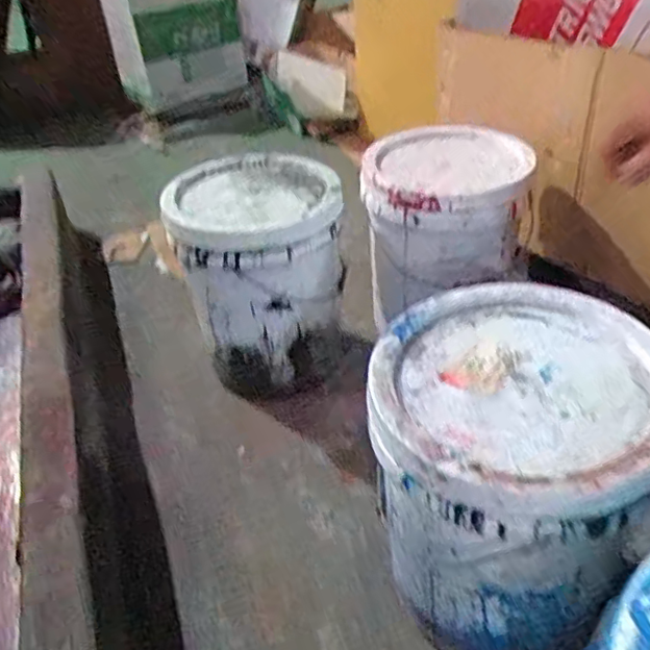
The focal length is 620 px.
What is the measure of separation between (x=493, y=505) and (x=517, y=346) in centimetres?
20.2

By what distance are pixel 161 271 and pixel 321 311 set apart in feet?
2.303

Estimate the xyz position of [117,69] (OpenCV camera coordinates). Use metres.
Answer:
(-0.814, -1.002, 2.435)

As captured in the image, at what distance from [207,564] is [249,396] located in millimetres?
357

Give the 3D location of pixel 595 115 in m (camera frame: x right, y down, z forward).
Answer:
(0.456, -0.354, 1.049)

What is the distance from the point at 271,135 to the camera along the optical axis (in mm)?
2495

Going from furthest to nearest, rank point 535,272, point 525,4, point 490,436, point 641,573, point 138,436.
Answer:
point 535,272 → point 525,4 → point 138,436 → point 490,436 → point 641,573

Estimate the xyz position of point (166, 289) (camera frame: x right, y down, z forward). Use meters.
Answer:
(-0.411, -0.093, 1.606)

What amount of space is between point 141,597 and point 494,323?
0.578 meters

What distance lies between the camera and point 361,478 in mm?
1018

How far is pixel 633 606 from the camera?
43.0 cm

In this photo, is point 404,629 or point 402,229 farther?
point 402,229

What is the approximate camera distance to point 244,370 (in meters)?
1.144

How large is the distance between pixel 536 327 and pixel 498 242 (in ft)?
1.376

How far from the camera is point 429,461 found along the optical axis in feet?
1.850

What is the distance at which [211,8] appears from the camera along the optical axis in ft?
7.119

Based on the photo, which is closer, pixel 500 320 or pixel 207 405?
pixel 500 320

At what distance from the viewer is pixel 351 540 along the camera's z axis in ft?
3.036

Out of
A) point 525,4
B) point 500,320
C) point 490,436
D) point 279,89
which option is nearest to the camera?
point 490,436

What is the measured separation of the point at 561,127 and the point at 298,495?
0.846 m

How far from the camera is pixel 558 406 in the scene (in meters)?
0.607

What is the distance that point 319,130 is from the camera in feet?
7.936
